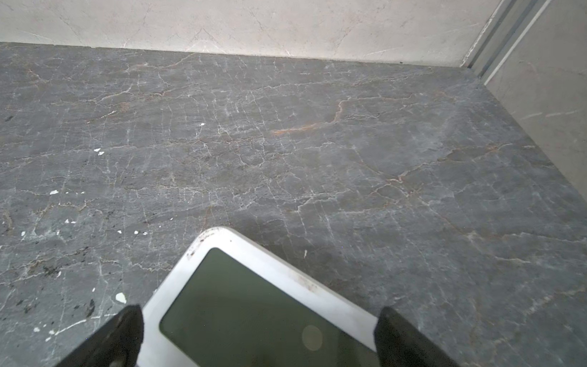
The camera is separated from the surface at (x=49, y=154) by 212mm.
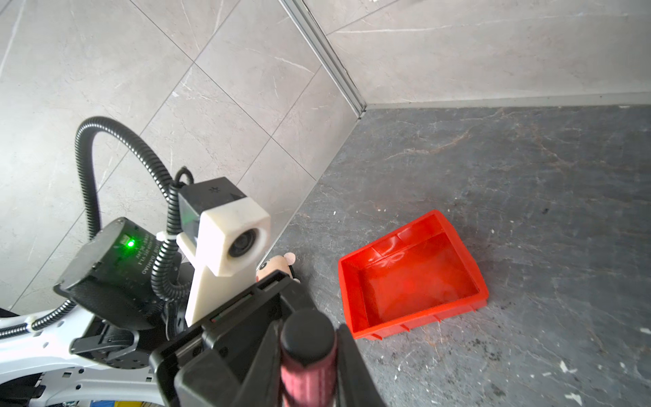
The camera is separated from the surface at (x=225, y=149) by 644mm.
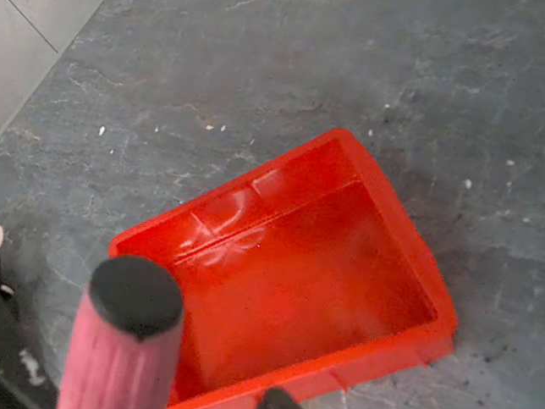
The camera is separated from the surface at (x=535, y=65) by 467mm.
